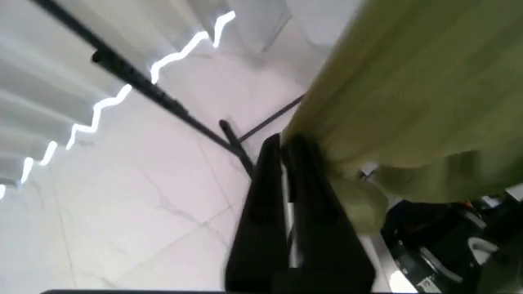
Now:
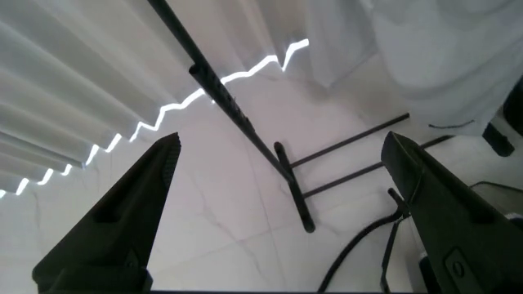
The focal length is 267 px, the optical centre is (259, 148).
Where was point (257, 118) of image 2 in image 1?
[198, 99]
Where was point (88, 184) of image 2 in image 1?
[30, 202]
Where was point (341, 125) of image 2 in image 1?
[281, 92]
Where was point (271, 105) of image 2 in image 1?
[210, 84]
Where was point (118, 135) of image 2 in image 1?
[52, 144]
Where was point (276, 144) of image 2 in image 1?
[221, 121]
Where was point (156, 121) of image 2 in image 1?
[92, 121]
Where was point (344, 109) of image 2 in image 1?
[281, 76]
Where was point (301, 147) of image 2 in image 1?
[246, 120]
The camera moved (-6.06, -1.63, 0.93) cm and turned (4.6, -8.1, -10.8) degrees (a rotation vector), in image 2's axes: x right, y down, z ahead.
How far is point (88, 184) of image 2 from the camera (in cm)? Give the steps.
Same point in image 1: (30, 202)
Lens distortion: small
Without the rotation = (30, 202) rotated by (-4.6, 8.1, 10.8) degrees = (79, 181)
Shift in x = 79 - 88 = -9 px, too small to triangulate
Depth ≈ 149.5 cm
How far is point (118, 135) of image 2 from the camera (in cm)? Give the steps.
Same point in image 1: (52, 144)
Lens distortion: small
Without the rotation = (52, 144) rotated by (-4.6, 8.1, 10.8) degrees = (109, 133)
Shift in x = 109 - 118 = -9 px, too small to triangulate
Depth ≈ 152.8 cm
